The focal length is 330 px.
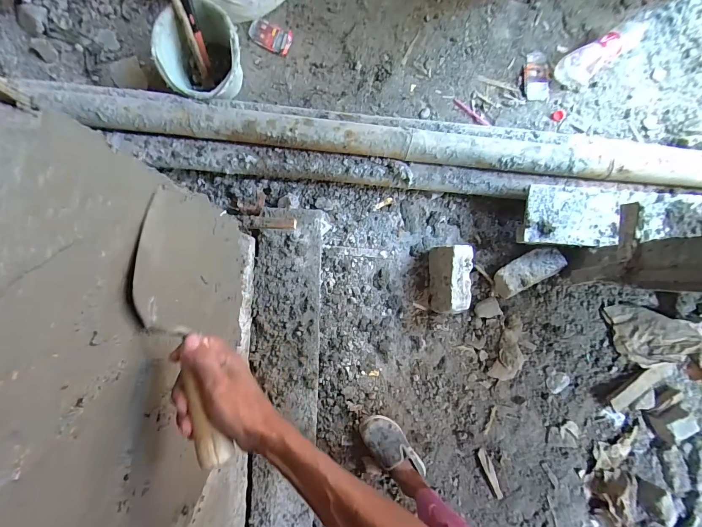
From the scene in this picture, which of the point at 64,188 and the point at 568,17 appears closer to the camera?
the point at 64,188

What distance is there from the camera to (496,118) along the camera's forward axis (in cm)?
113.4

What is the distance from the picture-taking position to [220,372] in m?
0.330

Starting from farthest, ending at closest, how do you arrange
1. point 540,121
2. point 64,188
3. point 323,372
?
point 540,121 → point 323,372 → point 64,188

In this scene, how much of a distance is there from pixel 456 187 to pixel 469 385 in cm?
63.3

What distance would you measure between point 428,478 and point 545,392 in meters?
0.477

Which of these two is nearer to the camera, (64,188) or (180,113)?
(64,188)

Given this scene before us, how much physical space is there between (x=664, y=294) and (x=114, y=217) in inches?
59.14

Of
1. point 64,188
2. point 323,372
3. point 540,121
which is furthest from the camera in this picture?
point 540,121

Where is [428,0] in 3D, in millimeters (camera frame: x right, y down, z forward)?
(255, -868, 1105)

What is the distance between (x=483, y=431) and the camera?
3.580 feet

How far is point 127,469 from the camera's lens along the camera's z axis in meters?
0.342

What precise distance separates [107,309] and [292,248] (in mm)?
674

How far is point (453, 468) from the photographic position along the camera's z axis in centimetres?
108.9

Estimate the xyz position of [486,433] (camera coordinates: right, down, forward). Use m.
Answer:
(0.443, 0.554, 1.092)

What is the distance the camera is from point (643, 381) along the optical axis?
3.688 feet

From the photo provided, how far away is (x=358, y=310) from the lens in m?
1.047

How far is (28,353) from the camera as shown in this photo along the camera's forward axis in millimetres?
225

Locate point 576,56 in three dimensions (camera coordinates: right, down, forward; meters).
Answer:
(0.729, -0.670, 1.085)

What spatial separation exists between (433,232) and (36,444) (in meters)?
0.998

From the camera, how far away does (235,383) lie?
33.4cm

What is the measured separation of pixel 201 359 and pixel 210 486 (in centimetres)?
41.4
